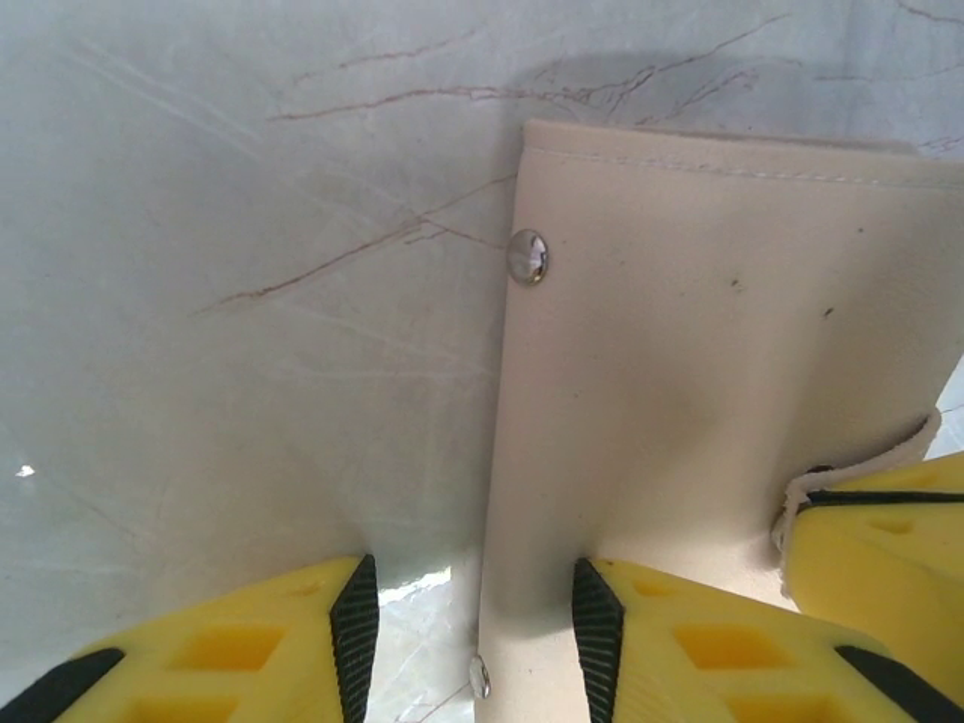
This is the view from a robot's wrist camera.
In this picture, the tan wallet located at (723, 347) is left of the gripper or right?
Answer:
From what I can see, right.
